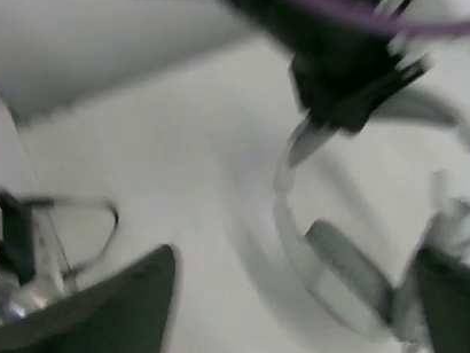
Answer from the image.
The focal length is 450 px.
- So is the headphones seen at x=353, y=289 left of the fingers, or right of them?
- right
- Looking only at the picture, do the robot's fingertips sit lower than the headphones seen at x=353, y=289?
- no
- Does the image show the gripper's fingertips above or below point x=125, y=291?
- above
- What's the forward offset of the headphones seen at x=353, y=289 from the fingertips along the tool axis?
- 9.0 centimeters
